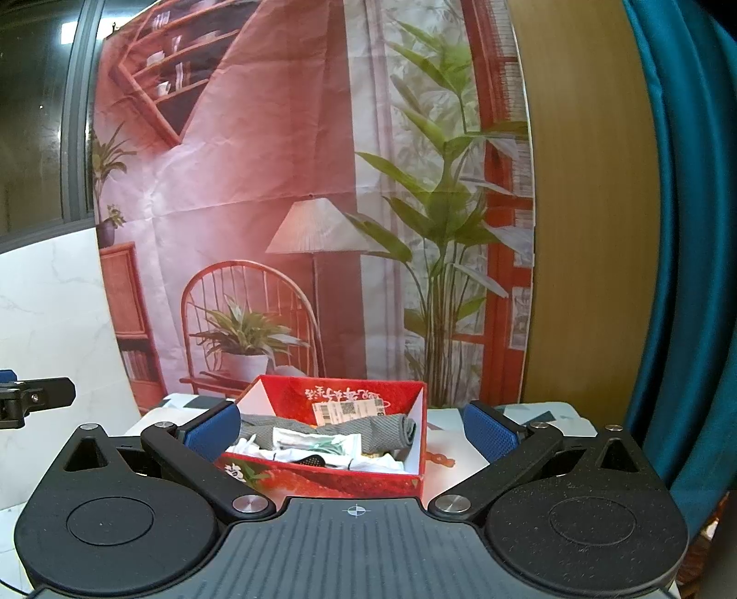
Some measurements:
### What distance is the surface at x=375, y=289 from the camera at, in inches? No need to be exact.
around 31 inches

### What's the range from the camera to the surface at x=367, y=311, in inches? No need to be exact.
around 31 inches

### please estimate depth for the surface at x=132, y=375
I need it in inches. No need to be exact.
around 39 inches

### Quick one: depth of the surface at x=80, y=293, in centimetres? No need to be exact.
around 98 centimetres

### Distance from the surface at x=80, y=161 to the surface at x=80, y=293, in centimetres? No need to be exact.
around 56 centimetres

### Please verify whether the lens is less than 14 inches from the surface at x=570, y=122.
no

